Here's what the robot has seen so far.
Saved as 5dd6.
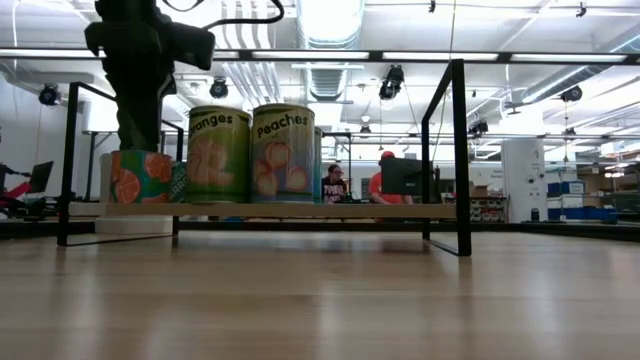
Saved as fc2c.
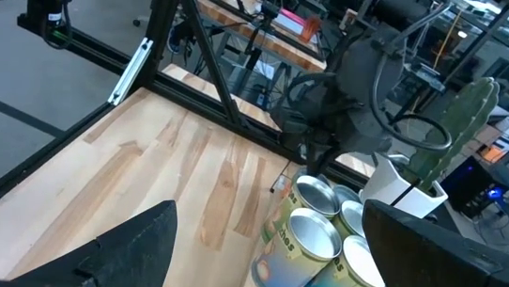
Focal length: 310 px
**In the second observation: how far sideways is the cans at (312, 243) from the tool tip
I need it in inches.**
2 in to the right

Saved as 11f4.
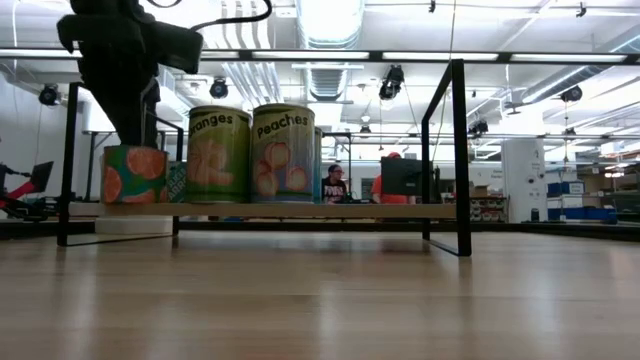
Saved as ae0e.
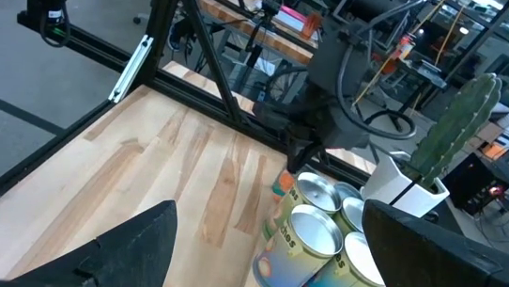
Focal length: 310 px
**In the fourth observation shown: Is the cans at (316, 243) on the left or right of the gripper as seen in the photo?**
right

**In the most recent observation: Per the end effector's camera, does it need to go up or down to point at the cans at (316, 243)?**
down

